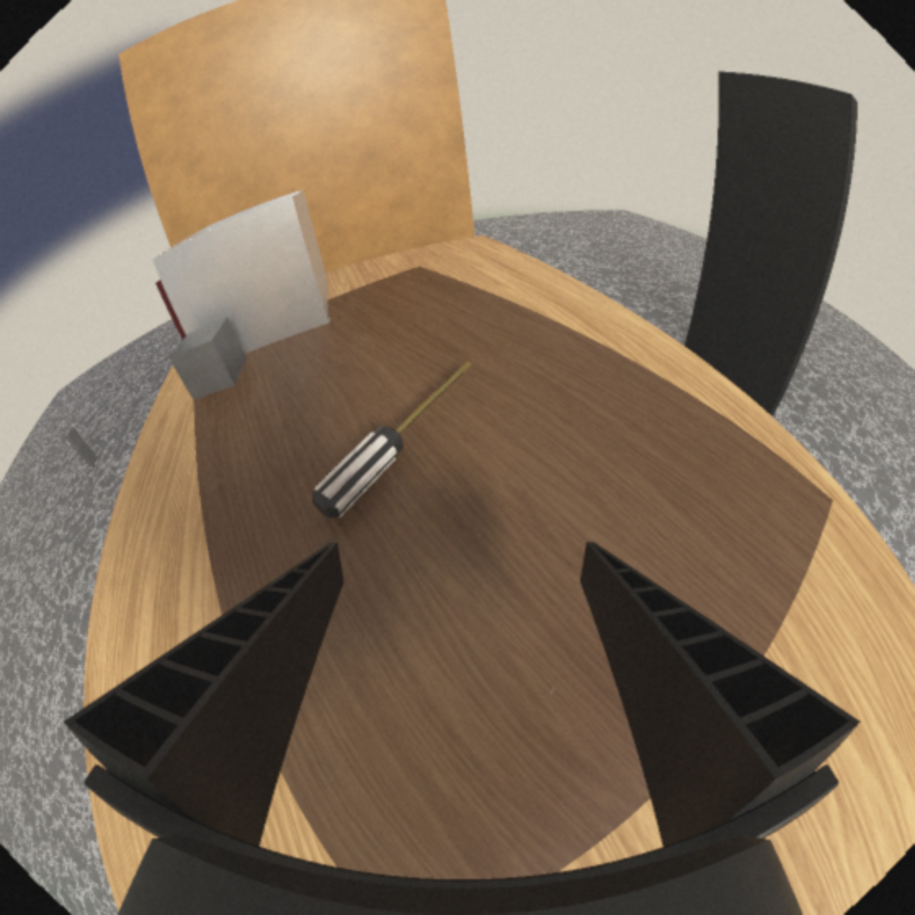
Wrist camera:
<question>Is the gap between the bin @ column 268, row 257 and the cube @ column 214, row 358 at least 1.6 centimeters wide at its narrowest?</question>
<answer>nope</answer>
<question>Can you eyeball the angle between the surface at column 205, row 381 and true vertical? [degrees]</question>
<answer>0°</answer>
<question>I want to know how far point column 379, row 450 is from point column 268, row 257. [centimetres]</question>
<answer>25.7 centimeters</answer>
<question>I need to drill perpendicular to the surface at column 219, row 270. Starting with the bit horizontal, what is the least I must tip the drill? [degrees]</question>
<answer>0°</answer>
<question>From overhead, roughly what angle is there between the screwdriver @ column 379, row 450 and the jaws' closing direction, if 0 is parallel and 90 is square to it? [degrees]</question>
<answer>57°</answer>
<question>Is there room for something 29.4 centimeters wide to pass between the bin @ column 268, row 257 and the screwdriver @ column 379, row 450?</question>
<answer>nope</answer>
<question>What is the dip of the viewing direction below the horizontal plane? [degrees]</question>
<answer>47°</answer>
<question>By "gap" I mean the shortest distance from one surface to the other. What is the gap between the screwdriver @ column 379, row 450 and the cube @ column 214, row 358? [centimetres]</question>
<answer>19.5 centimeters</answer>
